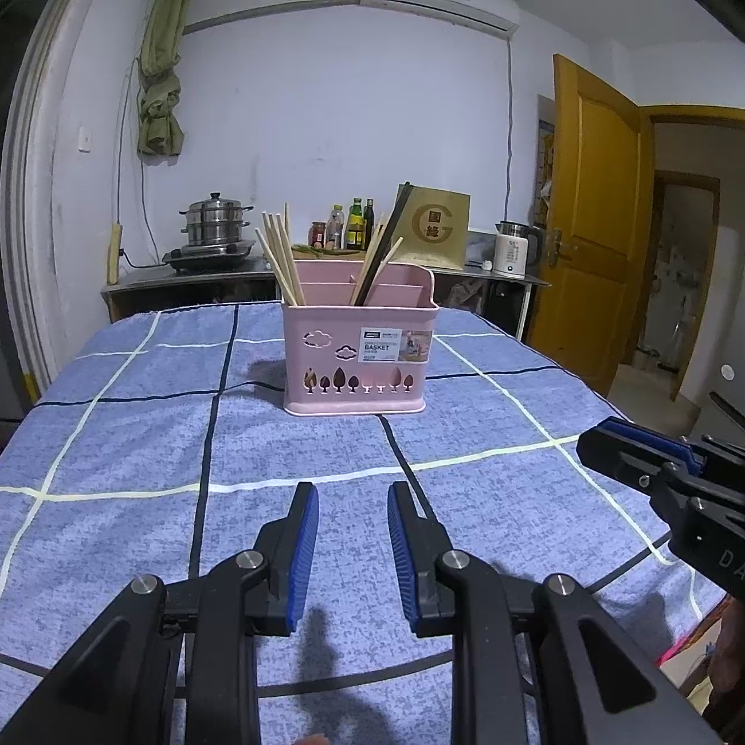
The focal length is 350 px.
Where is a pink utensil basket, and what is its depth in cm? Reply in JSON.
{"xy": [360, 367], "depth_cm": 33.4}
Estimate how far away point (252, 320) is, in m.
0.578
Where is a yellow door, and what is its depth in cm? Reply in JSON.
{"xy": [589, 218], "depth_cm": 126.1}
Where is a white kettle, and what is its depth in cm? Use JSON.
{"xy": [514, 249], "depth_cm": 124.3}
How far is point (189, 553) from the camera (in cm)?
19.2
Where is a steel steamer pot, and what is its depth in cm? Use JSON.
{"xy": [214, 220], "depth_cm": 116.8}
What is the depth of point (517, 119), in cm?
129.5
